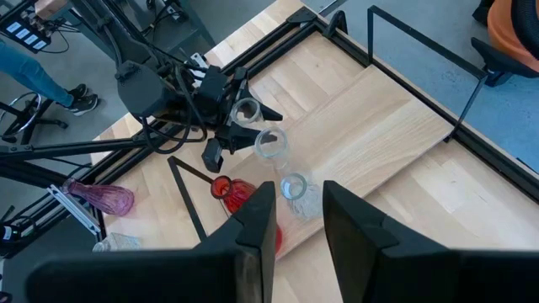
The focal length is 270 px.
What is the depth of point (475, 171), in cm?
44.2
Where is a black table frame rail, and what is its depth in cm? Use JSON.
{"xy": [304, 20], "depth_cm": 71.2}
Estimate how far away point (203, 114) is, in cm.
42.5
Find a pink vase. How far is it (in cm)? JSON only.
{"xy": [111, 198], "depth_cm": 63.2}
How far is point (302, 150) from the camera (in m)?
0.518
